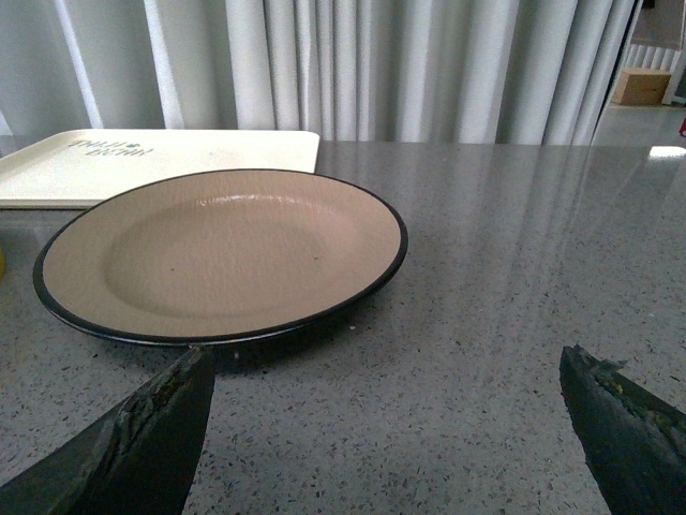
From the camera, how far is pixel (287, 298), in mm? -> Its depth is about 267 mm.
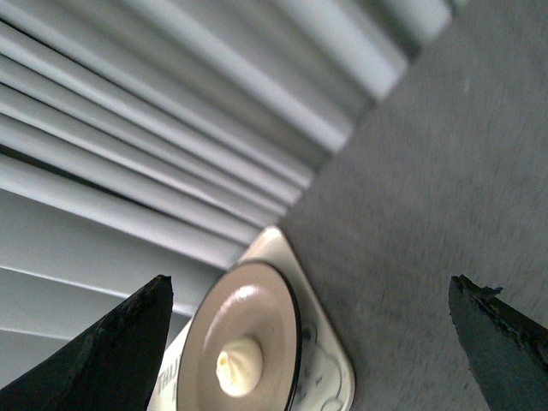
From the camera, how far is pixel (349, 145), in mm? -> Its depth is about 477 mm.
